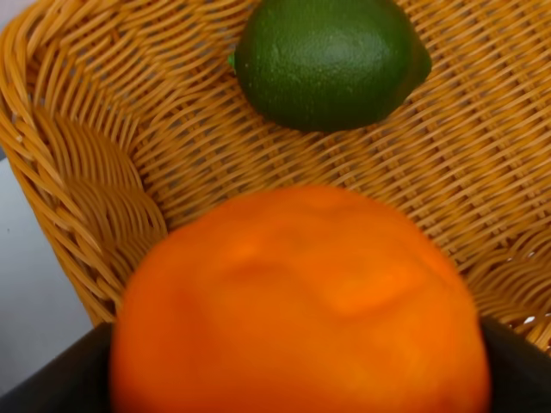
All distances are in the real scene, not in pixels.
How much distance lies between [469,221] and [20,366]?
225 millimetres

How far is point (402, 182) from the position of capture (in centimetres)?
26.4

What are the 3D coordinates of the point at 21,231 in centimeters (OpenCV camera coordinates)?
(-12.1, 1.3, 25.3)

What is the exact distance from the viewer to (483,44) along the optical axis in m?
0.28

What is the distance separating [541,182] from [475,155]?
3.6 cm

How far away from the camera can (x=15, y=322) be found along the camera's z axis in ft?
0.81

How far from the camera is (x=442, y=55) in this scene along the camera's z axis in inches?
10.81

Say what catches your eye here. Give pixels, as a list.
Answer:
- green avocado (331, 60)
- orange (297, 301)

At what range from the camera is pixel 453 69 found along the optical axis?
0.27 m

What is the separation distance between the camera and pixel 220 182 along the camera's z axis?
259 mm

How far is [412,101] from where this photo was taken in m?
0.27

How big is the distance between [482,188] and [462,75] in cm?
6.0

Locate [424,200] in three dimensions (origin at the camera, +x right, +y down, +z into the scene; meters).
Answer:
(0.075, -0.002, 0.264)

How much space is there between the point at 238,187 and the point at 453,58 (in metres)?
0.13

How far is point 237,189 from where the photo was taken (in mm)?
259
